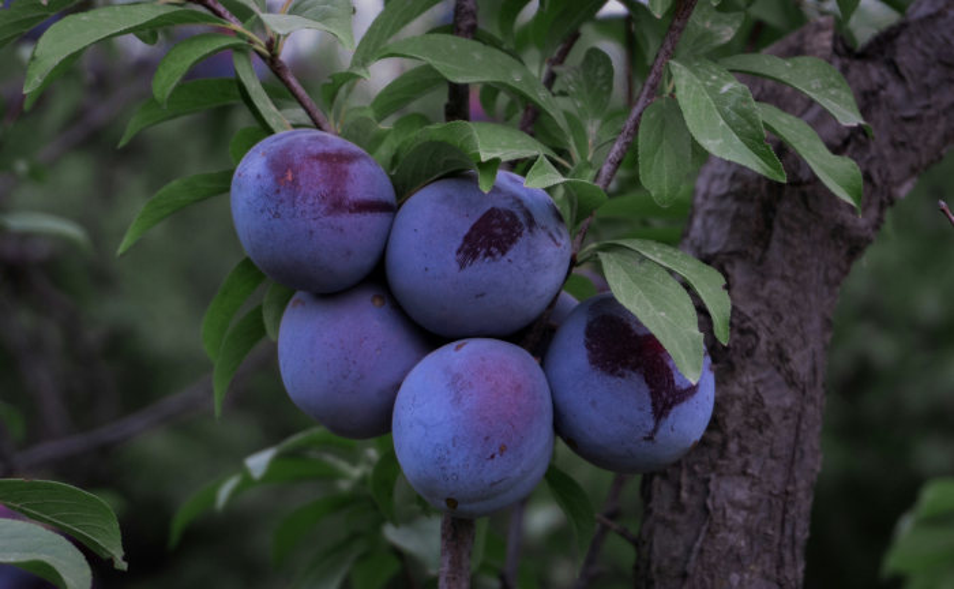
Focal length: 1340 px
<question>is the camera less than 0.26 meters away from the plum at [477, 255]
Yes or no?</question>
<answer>no</answer>
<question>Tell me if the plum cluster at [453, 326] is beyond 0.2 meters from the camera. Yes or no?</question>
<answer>yes</answer>
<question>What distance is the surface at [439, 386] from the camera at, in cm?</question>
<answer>about 38.0 centimeters</answer>
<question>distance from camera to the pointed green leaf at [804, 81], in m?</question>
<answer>about 0.429 meters</answer>
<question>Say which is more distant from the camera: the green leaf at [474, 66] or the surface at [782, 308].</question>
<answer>the surface at [782, 308]</answer>
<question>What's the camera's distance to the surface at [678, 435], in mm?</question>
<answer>about 398 millimeters</answer>
